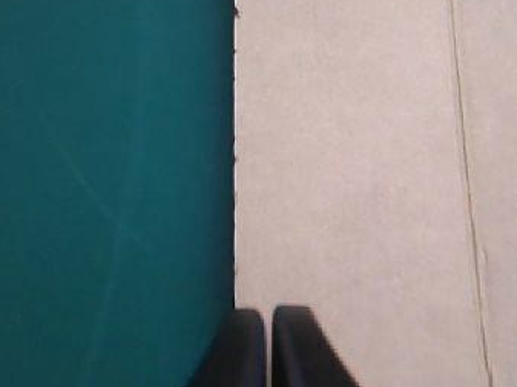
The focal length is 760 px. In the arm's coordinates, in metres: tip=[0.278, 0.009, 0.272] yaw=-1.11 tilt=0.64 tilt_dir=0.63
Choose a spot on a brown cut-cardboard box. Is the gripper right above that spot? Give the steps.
Brown cut-cardboard box: pixel (499, 66)
Going straight down, the gripper lands at: (332, 365)
Gap right in the image ≈ 0.079 m
Gap up in the image ≈ 0.123 m
Image right, in the arm's axes = (cos(yaw), sin(yaw)) = (cos(-1.11), sin(-1.11)) = (0.445, -0.896)
Image up, in the arm's axes = (-sin(yaw), cos(yaw)) = (0.896, 0.445)
Move = gap right * image right + gap up * image up = 0.079 * (0.445, -0.896) + 0.123 * (0.896, 0.445) = (0.145, -0.016) m
Goal = tip + move = (0.278, 0.009) + (0.145, -0.016) = (0.423, -0.007) m
Distance to move = sqrt(0.145^2 + (-0.016)^2) = 0.146 m
Lined up (within 0.02 m)? 0.146 >= 0.02, so no
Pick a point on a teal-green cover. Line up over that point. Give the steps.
Teal-green cover: pixel (3, 40)
Going straight down, the gripper lands at: (332, 365)
Gap right in the image ≈ -0.147 m
Gap up in the image ≈ 0.154 m
Image right, in the arm's axes = (cos(yaw), sin(yaw)) = (cos(-1.11), sin(-1.11)) = (0.445, -0.896)
Image up, in the arm's axes = (-sin(yaw), cos(yaw)) = (0.896, 0.445)
Move = gap right * image right + gap up * image up = -0.147 * (0.445, -0.896) + 0.154 * (0.896, 0.445) = (0.073, 0.200) m
Goal = tip + move = (0.278, 0.009) + (0.073, 0.200) = (0.351, 0.209) m
Distance to move = sqrt(0.073^2 + 0.200^2) = 0.213 m
Lined up before moving (within 0.02 m)? 0.213 >= 0.02, so no
